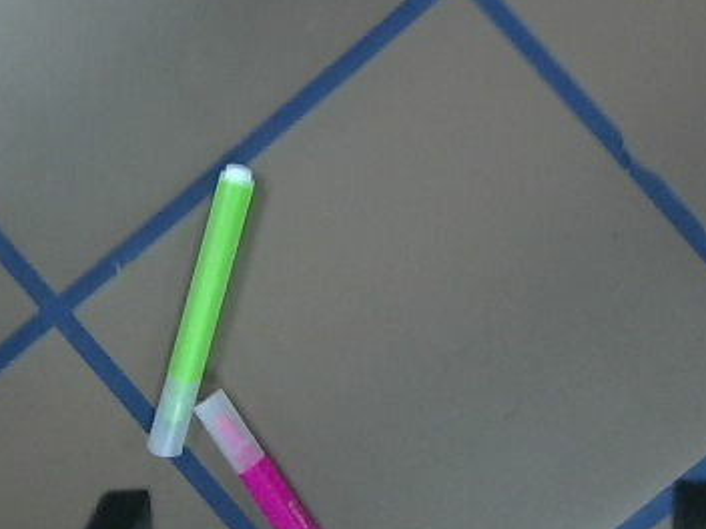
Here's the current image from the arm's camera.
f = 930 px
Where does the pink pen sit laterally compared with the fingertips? That's 35 millimeters left.
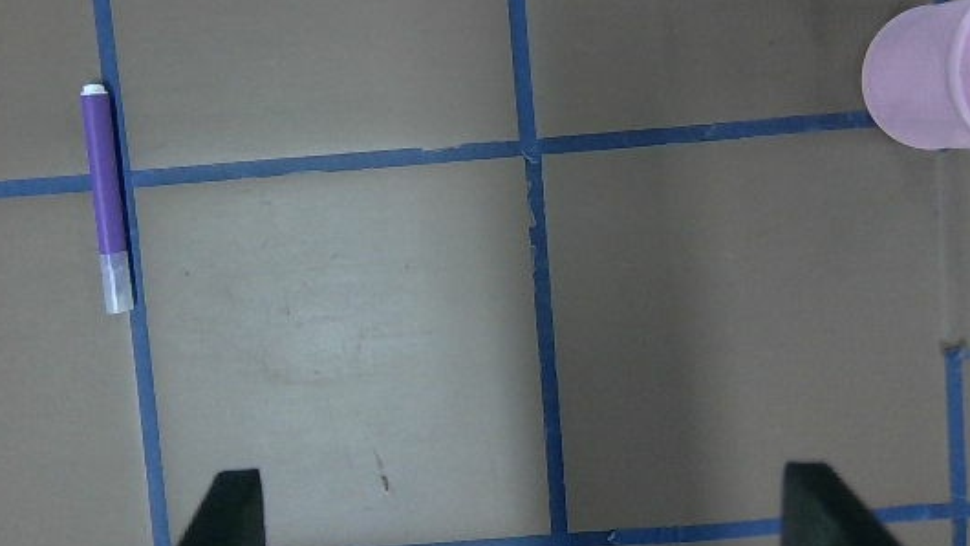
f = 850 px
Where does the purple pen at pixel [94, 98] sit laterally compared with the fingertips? That's 219 millimeters left.
